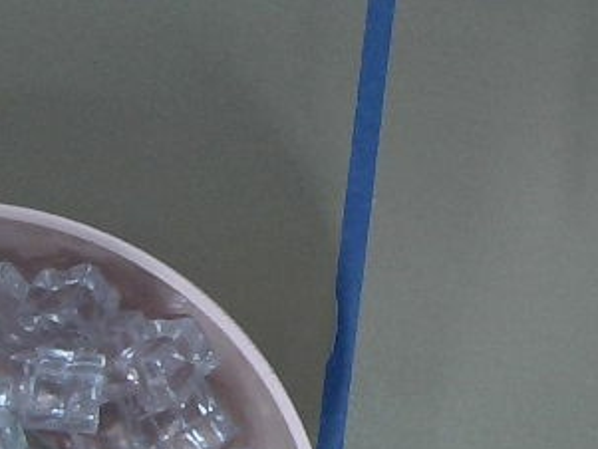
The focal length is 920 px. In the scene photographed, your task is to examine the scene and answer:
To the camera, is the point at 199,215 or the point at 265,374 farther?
the point at 199,215

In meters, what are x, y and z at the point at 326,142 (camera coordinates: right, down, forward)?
(0.010, -0.031, 0.342)

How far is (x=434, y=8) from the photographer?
1.105 feet

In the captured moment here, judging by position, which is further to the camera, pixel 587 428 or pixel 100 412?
pixel 587 428

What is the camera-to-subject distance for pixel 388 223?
1.128 feet

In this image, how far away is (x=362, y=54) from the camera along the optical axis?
0.34m

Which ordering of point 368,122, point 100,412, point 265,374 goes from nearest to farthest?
point 265,374
point 100,412
point 368,122

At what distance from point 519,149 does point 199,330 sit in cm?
13.5

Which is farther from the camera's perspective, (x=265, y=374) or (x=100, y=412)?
(x=100, y=412)

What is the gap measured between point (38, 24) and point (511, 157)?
7.05 inches

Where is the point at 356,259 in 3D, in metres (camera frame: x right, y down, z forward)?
(0.022, 0.013, 0.345)

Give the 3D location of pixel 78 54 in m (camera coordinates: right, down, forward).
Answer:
(-0.079, -0.062, 0.345)

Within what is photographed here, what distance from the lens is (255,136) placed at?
0.34m

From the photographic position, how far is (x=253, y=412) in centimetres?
31.3

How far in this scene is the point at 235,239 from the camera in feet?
1.14

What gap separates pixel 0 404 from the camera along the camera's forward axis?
31.3cm

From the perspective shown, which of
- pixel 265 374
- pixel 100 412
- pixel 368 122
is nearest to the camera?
pixel 265 374

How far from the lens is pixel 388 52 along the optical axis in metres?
0.34

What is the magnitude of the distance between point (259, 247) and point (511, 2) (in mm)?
131

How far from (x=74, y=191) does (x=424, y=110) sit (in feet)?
0.43

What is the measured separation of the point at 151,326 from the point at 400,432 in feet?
0.34

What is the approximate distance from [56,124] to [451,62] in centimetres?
14.6

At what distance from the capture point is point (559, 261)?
34.2 cm
